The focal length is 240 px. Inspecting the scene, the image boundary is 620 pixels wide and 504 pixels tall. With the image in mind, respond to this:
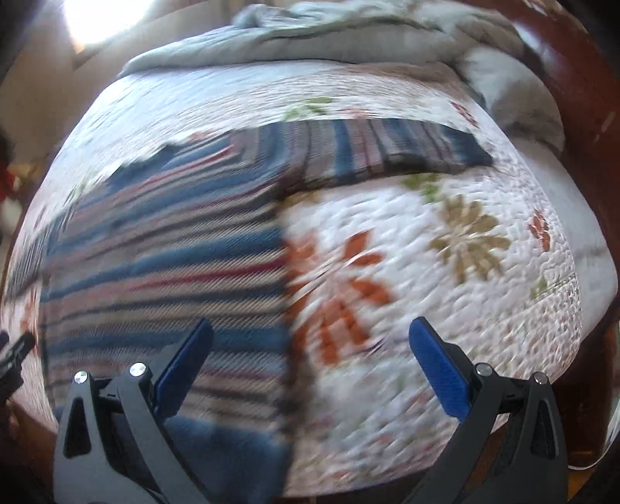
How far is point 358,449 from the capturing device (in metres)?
0.158

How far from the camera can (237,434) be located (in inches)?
6.29

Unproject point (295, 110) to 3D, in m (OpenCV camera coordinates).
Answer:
(-0.030, -0.265, 0.378)

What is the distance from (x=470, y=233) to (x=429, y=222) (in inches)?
2.23

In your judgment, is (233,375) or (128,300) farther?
(128,300)

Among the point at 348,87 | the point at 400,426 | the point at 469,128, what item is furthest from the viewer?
the point at 348,87

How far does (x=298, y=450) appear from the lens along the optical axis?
0.527 ft

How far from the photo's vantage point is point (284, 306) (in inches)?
8.58

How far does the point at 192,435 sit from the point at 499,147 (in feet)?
2.073

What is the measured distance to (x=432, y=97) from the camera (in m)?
0.397

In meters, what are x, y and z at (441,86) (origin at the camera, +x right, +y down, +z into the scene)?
(0.327, -0.426, 0.423)

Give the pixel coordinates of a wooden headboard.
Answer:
[581, 89]

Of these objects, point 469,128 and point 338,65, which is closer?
point 469,128

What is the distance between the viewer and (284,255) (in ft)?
0.781

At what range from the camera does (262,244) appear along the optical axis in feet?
0.795

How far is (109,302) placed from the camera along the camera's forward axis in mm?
212

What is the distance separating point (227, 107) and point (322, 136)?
0.897 feet

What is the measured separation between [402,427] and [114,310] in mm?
336
